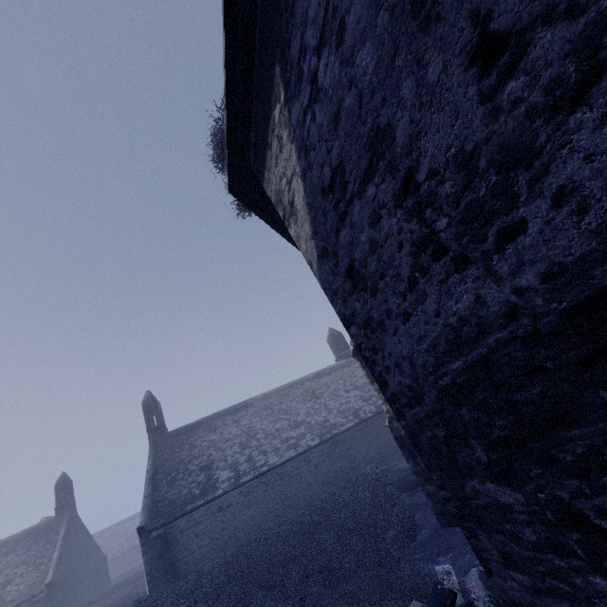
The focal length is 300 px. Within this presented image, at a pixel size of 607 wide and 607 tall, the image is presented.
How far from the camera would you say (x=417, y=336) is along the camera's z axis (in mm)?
2982

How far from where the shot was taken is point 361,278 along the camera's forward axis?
3561 millimetres

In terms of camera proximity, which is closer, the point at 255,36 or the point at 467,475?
the point at 467,475

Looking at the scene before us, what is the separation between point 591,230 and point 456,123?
3.50 ft

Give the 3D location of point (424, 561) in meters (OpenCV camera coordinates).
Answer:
(2.16, 4.59, 5.41)

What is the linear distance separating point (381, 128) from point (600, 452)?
2806mm

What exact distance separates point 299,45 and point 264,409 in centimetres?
2619

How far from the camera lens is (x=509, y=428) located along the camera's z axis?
2344 mm

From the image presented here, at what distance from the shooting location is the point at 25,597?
25.7 meters

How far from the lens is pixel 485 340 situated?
232cm

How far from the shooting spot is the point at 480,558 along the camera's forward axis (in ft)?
10.1

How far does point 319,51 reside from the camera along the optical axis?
312 cm

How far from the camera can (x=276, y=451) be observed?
2114 cm

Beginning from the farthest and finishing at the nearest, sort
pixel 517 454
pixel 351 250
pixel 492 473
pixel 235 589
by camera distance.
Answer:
pixel 235 589, pixel 351 250, pixel 492 473, pixel 517 454

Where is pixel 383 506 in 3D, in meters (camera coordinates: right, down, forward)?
(2.27, 5.75, 8.58)

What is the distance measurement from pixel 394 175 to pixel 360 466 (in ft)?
73.6

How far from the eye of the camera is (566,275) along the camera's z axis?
1.74 meters

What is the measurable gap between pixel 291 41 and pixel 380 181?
2.17 m

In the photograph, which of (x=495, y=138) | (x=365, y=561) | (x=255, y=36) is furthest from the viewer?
(x=365, y=561)

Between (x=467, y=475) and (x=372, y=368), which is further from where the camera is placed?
(x=372, y=368)

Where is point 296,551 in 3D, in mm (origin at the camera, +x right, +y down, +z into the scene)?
(-204, 7106, 8695)

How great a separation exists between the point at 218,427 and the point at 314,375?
10271 millimetres

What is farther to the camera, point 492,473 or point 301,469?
point 301,469
